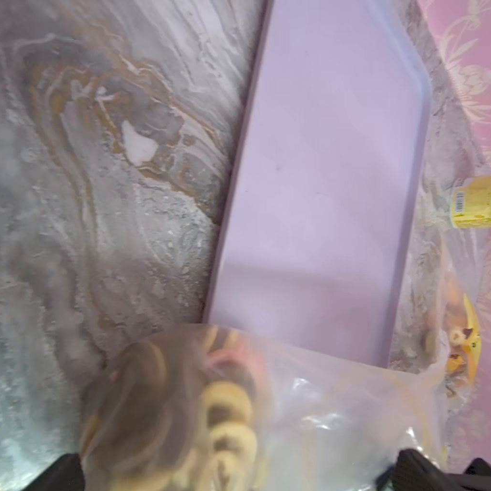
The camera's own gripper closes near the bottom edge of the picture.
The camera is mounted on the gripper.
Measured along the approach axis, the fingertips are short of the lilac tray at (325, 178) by 23 cm.
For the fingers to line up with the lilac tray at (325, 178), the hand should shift 8 cm right.
